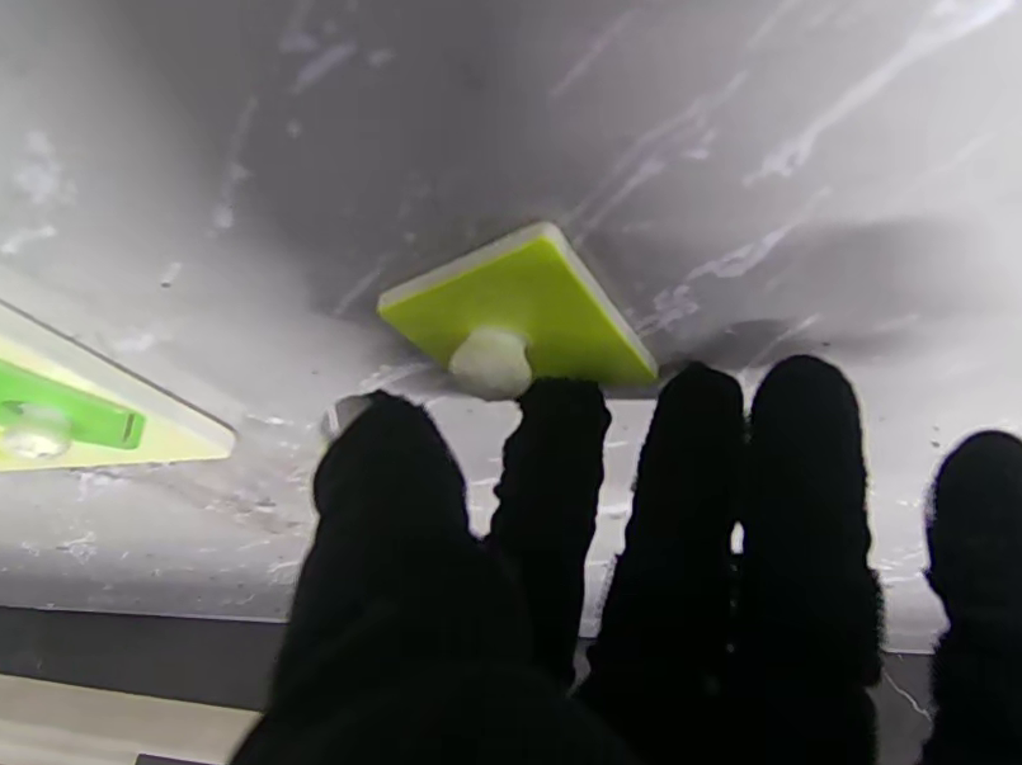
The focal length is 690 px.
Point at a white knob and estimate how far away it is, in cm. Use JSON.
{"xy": [491, 371], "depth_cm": 12.2}
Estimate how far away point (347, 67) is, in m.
0.080
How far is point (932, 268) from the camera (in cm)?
10.3
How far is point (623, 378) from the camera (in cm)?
13.3
